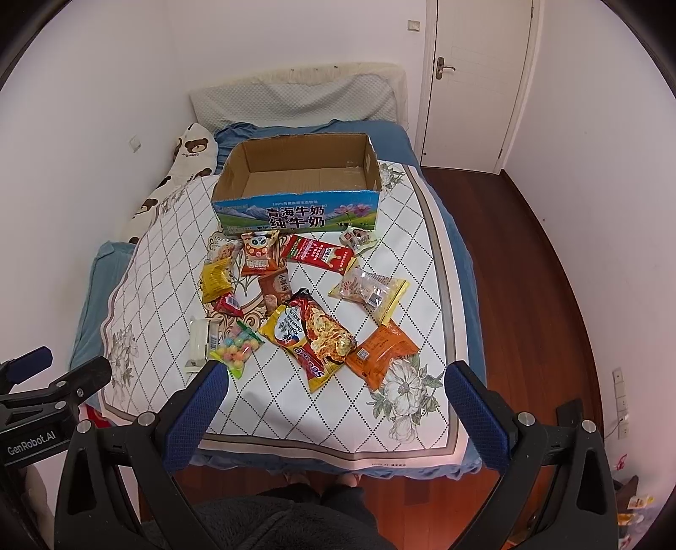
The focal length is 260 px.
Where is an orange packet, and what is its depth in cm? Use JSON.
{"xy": [380, 353], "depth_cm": 41.8}
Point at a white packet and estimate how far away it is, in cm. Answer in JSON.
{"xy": [201, 339], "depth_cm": 45.3}
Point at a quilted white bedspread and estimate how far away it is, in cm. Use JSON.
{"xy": [406, 296], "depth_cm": 49.3}
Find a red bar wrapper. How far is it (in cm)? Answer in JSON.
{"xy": [319, 254], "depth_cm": 52.1}
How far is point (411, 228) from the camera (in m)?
0.545
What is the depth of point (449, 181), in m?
1.807
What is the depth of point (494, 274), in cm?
135.9
